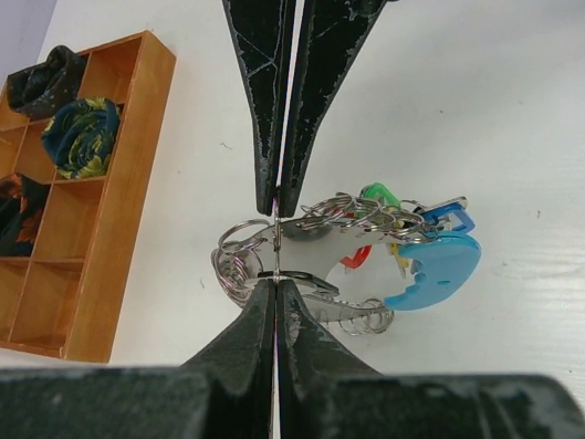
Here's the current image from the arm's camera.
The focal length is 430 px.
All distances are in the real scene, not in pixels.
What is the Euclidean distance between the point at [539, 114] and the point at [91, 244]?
37.7 centimeters
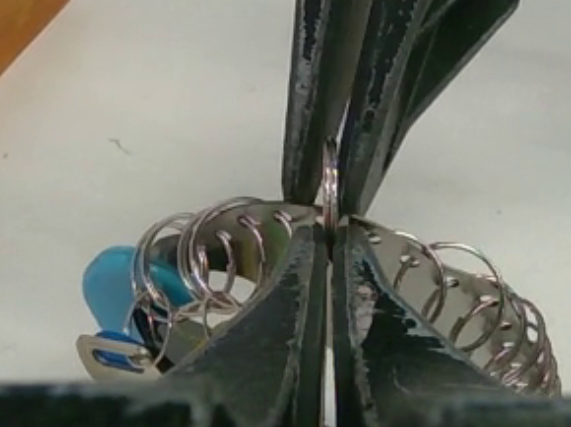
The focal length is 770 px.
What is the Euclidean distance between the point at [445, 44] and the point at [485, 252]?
20.6 centimeters
